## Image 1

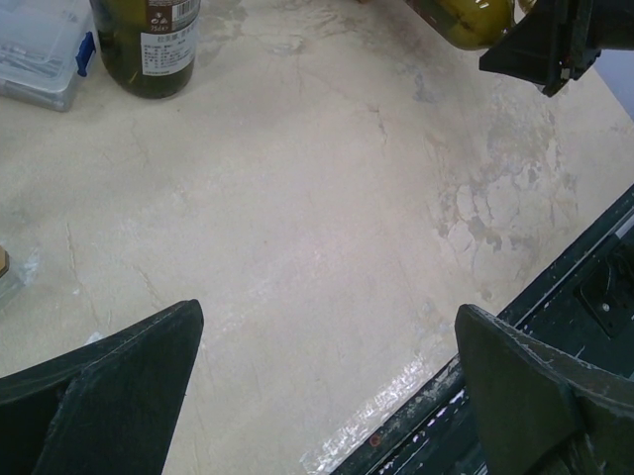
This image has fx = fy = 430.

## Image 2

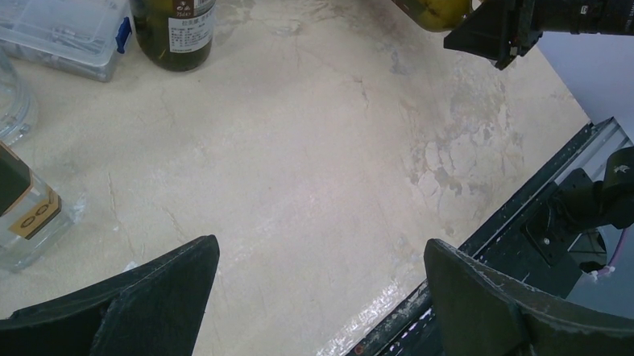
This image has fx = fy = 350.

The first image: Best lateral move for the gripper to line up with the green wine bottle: left.
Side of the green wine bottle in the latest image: left.
